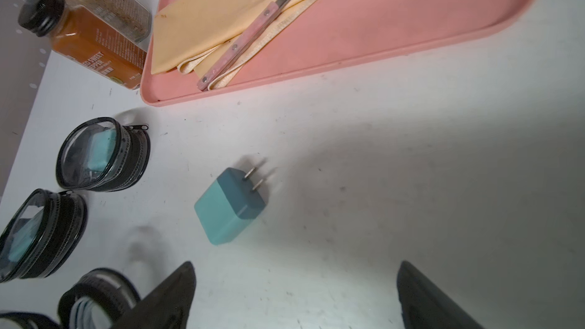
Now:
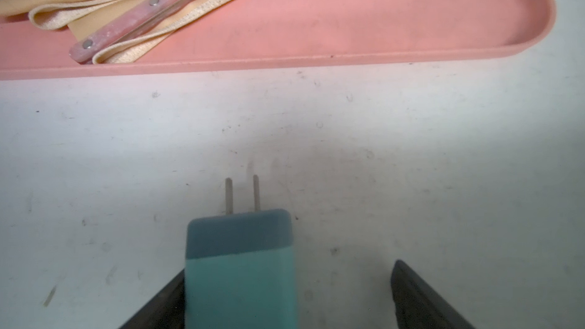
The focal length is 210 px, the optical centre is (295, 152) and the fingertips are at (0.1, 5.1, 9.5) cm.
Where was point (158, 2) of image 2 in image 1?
[236, 47]
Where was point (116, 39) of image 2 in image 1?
[217, 74]
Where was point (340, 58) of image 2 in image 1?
[346, 63]
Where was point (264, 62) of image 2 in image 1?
[297, 74]
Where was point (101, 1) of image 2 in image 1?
[208, 51]
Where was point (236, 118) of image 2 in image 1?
[282, 114]
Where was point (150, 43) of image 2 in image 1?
[234, 72]
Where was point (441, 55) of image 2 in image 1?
[430, 45]
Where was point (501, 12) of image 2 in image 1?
out of view
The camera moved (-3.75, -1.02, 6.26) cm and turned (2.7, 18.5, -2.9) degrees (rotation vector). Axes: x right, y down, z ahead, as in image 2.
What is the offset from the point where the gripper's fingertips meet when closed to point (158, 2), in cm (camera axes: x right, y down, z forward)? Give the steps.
Match in image 1: (236, 47)
Lens distortion: small
With the camera's turn undone = (236, 47) rotated by (-2.7, -18.5, 2.9) degrees = (161, 39)
Disparity in y = 39 - 2 = 37 px
Pixels from centre = 39 - 152 = -113 px
Depth = (focal length * move down - pixels from centre * move ahead) / disparity = (210 * (-1.02) - (-113) * 6.26) / 37 = (-214.2 - (-707.38)) / 37 = 493.18 / 37 = 13.3 cm
Right of the camera ≈ -8.7 cm
Down from the camera ≈ -8.9 cm
Offset = (right, down, depth) - fingertips = (-8.7, -8.9, 13.3) - (0.1, 5.1, 9.5) = (-8.8, -14.0, 3.8) cm
Is that point where the fingertips would close? no
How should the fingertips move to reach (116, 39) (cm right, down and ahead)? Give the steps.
Match in image 1: (217, 74)
Lens distortion: small
With the camera's turn undone = (217, 74) rotated by (-2.7, -18.5, 2.9) degrees = (133, 65)
Disparity in y = 65 - 39 = 26 px
Pixels from centre = 65 - 152 = -87 px
Depth = (focal length * move down - pixels from centre * move ahead) / disparity = (210 * (-1.02) - (-87) * 6.26) / 26 = (-214.2 - (-544.62)) / 26 = 330.42 / 26 = 12.7 cm
Right of the camera ≈ -10.9 cm
Down from the camera ≈ -6.4 cm
Offset = (right, down, depth) - fingertips = (-10.9, -6.4, 12.7) - (0.1, 5.1, 9.5) = (-11.0, -11.5, 3.2) cm
Is that point where the fingertips would close? no
